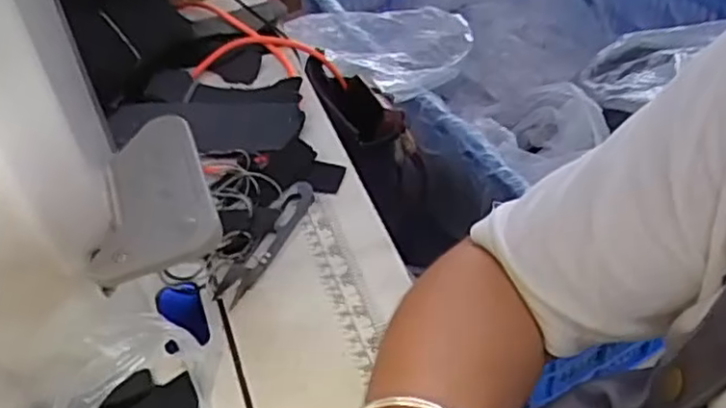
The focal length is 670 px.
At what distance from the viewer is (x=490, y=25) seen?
96.0cm

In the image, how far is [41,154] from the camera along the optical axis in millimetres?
303

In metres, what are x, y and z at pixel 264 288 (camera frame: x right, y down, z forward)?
(-0.063, 0.054, 0.431)

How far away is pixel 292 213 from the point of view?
47.2 cm

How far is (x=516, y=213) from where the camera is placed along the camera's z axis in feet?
1.09

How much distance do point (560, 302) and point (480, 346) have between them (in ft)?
0.15

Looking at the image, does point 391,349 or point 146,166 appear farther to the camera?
point 146,166

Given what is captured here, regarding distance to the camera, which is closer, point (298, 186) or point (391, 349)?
point (391, 349)

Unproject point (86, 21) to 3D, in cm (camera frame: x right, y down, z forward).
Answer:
(-23.0, -15.2, 55.8)

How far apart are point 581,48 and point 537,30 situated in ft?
0.23

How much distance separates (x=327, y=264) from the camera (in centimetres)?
44.3

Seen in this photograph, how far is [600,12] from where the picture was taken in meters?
1.02

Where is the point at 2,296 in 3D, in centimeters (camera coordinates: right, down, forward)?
(-18.0, 4.6, 33.5)

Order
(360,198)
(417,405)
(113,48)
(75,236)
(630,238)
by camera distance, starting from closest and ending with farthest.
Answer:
1. (417,405)
2. (630,238)
3. (75,236)
4. (360,198)
5. (113,48)

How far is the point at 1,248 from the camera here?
31.5cm

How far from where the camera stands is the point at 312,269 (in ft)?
1.45

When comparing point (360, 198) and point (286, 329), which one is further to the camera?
point (360, 198)

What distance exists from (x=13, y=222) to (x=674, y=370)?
301 millimetres

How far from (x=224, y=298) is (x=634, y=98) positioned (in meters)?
0.52

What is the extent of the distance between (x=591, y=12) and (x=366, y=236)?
73.3 cm

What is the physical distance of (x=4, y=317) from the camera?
345 mm

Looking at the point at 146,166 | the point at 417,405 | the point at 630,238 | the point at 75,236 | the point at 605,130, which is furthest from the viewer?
the point at 605,130

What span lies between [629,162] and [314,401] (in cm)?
21.7
